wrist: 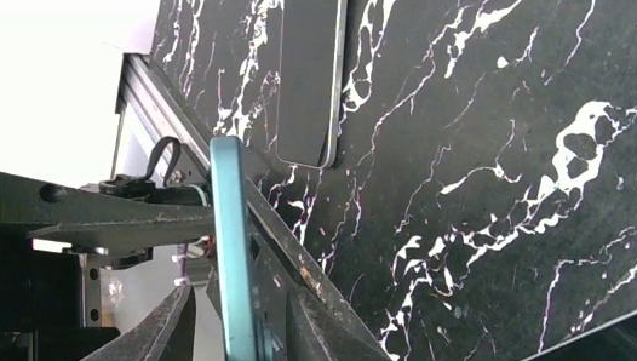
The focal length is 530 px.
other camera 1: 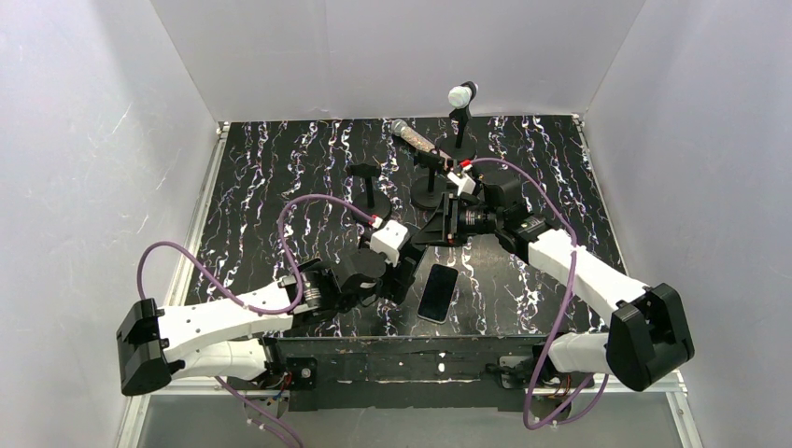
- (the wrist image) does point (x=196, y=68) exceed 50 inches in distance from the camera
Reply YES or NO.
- NO
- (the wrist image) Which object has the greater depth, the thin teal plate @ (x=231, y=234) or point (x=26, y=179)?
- point (x=26, y=179)
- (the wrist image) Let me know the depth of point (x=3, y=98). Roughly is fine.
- 27 inches
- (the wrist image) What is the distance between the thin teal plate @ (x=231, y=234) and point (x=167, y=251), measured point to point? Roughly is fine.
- 23 inches
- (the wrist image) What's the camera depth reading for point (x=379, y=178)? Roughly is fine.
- 15 inches
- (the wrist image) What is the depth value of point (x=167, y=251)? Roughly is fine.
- 26 inches
